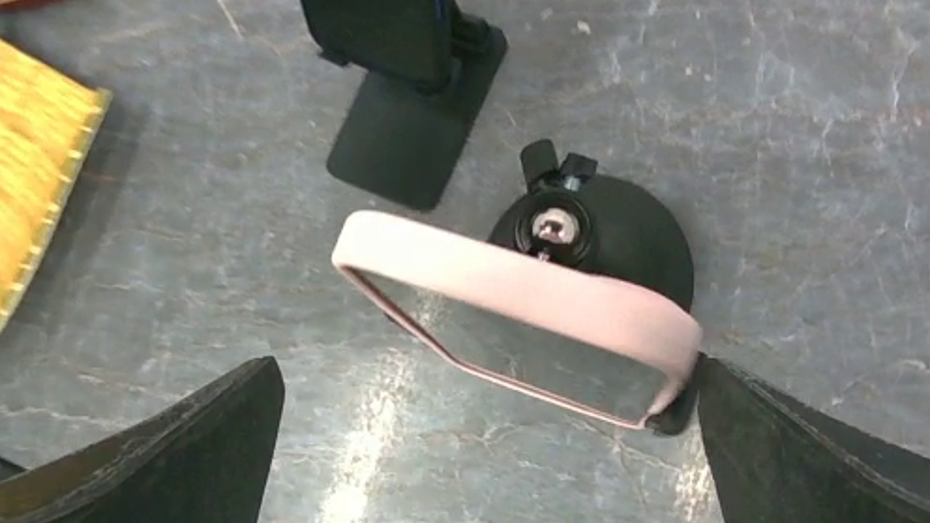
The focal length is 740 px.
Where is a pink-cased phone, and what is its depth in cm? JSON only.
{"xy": [621, 317], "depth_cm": 13.2}
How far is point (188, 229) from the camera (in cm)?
43.9
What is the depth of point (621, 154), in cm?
40.1
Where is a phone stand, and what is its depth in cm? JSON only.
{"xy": [587, 222], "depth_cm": 22.7}
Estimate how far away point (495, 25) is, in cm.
42.3
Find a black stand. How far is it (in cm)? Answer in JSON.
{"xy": [400, 139], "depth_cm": 41.6}
